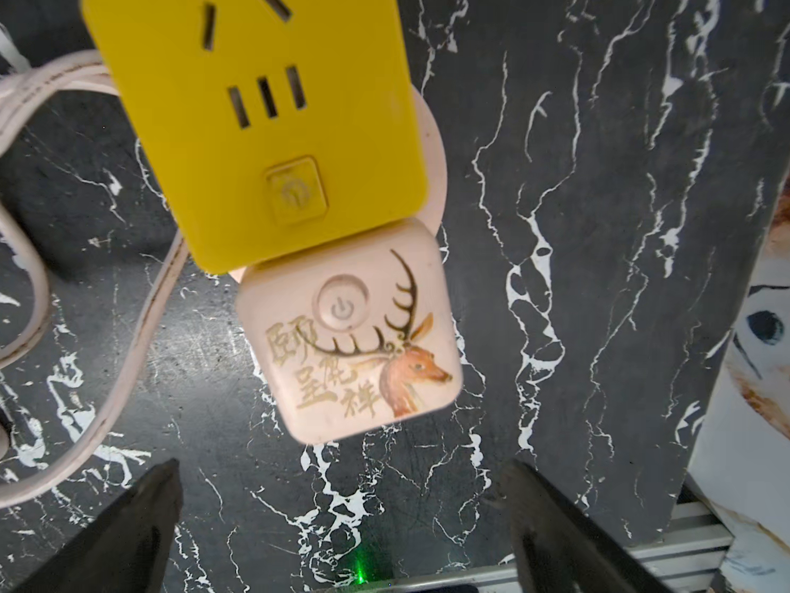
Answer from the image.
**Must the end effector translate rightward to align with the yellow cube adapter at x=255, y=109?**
no

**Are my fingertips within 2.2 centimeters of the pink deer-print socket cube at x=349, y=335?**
no

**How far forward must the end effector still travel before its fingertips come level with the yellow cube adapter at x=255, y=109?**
1.9 centimeters or so.

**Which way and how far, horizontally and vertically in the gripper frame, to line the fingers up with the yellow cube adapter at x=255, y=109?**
The gripper should go 1.9 centimeters left and 8.4 centimeters up.

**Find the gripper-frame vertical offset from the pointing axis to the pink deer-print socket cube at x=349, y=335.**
Go 3.1 centimeters up.

